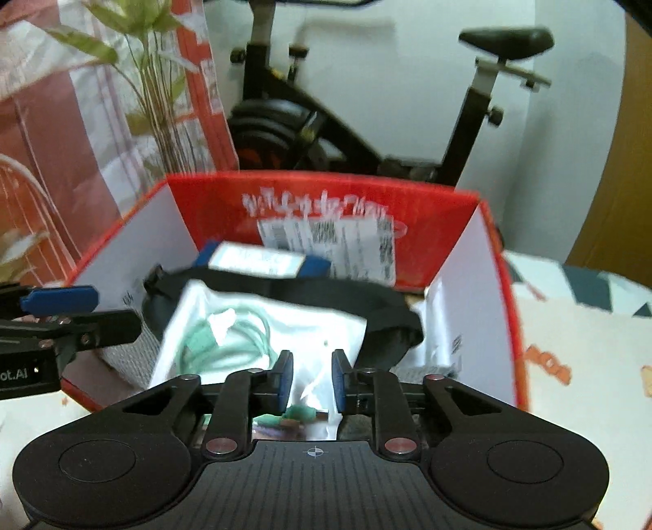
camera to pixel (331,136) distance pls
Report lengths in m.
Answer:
0.750 meters
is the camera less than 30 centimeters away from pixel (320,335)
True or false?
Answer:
True
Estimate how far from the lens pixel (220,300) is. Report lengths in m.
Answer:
0.222 meters
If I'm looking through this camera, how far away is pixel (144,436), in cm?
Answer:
5.7 centimeters
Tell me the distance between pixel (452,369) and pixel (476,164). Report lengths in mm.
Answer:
1002 millimeters
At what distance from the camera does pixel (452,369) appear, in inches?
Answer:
6.8 inches
